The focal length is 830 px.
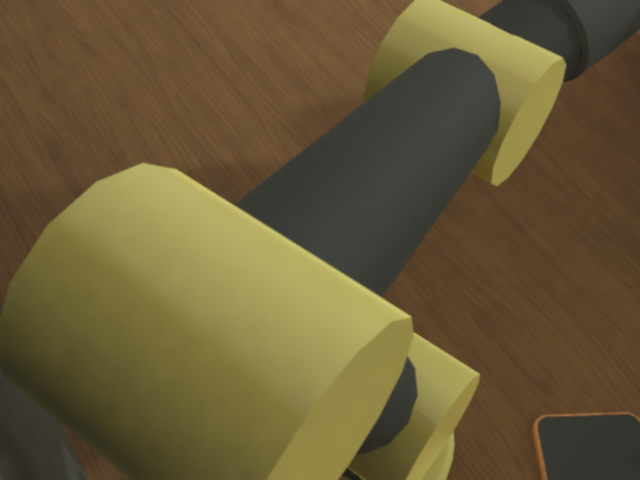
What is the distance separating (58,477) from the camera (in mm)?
350

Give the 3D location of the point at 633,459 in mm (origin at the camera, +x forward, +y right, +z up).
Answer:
(549, 206, -144)

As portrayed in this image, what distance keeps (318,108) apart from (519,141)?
267mm

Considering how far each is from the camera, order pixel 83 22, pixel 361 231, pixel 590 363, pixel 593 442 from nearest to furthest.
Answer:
pixel 361 231 < pixel 593 442 < pixel 590 363 < pixel 83 22

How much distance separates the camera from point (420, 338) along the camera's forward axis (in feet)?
1.570

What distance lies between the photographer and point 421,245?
0.656 meters

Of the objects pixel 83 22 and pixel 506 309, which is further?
pixel 83 22

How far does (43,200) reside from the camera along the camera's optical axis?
2.234 ft

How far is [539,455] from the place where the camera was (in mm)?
552

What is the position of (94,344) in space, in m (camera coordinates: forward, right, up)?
(0.222, -0.060, -0.028)

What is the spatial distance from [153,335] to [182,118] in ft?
1.760

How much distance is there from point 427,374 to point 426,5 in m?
0.221

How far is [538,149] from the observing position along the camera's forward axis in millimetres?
712

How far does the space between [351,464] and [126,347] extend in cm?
26.4

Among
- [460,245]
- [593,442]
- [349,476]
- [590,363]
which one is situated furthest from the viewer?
[460,245]

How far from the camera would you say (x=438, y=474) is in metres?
0.516

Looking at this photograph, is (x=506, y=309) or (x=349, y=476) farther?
(x=506, y=309)

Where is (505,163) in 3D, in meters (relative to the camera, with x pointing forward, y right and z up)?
(0.508, 0.113, 0.047)

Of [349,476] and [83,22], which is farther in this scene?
[83,22]

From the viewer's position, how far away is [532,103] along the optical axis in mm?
485

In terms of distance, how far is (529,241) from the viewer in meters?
0.658

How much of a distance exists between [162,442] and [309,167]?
129mm

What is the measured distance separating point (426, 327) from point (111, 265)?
16.34 inches
